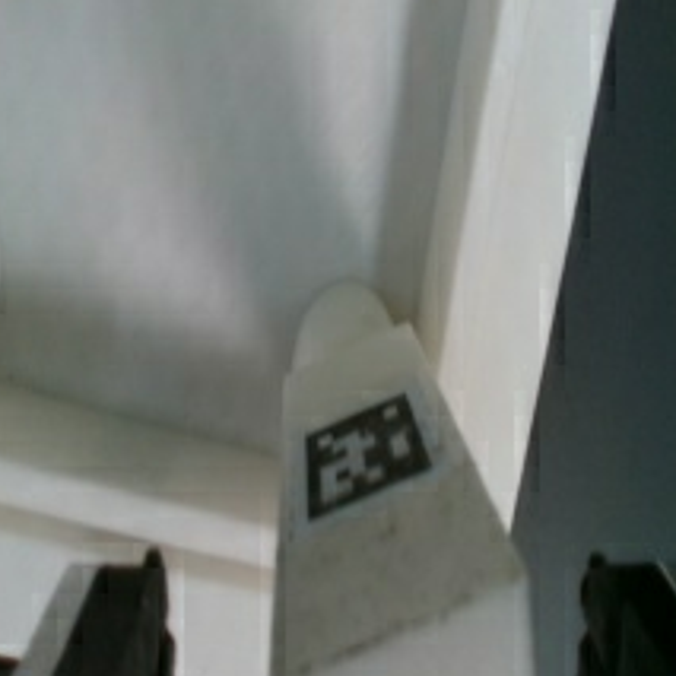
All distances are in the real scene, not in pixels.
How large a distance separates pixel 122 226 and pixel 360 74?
0.231 feet

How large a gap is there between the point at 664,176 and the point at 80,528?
6.98 inches

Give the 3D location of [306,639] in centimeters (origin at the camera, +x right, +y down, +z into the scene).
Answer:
(-0.4, 2.1, 6.2)

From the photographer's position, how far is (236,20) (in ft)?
0.441

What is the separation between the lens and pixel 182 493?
0.433 feet

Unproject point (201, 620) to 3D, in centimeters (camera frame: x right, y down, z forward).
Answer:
(-3.6, 4.2, 13.4)

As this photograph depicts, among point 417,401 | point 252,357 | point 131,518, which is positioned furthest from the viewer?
point 252,357

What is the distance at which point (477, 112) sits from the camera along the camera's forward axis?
0.396 ft

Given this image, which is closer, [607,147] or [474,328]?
[474,328]

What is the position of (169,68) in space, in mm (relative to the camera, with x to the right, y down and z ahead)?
(-45, -41, 135)

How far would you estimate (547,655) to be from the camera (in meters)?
0.181

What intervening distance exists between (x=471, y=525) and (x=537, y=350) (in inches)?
2.85

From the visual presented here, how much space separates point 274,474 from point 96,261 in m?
0.060

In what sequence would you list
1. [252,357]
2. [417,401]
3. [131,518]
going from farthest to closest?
1. [252,357]
2. [131,518]
3. [417,401]

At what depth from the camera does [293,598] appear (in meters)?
0.067

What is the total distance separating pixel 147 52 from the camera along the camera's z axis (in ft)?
0.438

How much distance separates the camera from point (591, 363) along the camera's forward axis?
0.536 feet

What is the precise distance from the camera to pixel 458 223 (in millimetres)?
126

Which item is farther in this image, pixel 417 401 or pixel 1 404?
pixel 1 404

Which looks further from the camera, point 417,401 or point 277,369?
point 277,369

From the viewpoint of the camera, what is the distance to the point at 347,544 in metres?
0.072

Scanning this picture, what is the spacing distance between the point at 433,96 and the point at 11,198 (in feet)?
0.383

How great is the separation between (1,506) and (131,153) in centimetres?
5.9
